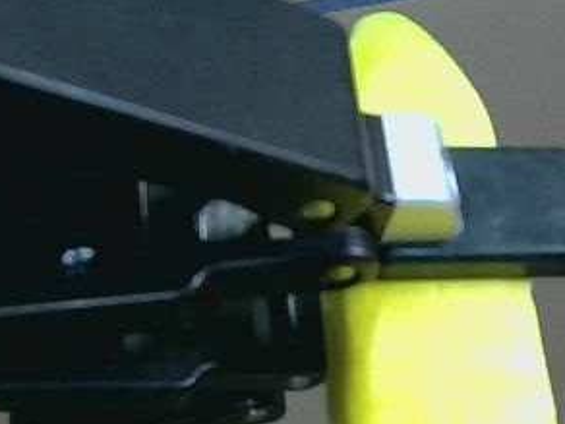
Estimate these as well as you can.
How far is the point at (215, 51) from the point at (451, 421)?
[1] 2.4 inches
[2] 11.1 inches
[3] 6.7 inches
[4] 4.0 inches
1

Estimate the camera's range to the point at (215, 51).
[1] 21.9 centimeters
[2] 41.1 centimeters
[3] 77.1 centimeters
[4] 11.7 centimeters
4

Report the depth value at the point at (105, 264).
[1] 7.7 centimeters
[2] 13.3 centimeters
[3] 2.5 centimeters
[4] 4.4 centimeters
2

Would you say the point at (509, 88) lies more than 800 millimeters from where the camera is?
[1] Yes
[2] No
2

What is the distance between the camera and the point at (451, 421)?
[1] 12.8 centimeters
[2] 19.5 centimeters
1

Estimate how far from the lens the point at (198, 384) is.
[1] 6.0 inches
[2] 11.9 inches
1

